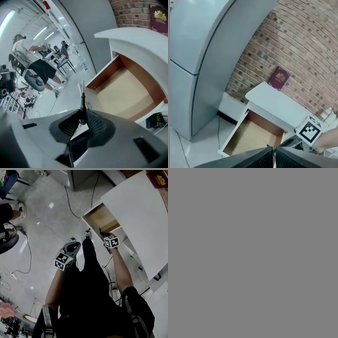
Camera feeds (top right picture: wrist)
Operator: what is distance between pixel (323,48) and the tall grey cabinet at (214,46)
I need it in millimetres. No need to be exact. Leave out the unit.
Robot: 1027
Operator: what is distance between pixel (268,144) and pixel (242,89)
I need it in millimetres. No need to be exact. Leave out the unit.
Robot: 705
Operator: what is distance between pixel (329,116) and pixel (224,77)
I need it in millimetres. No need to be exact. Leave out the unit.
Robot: 1314
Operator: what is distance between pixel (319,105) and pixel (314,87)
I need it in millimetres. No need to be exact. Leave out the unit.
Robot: 259
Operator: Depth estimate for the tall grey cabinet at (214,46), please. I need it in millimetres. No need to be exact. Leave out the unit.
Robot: 497
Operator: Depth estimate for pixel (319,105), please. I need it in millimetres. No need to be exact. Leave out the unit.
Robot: 855
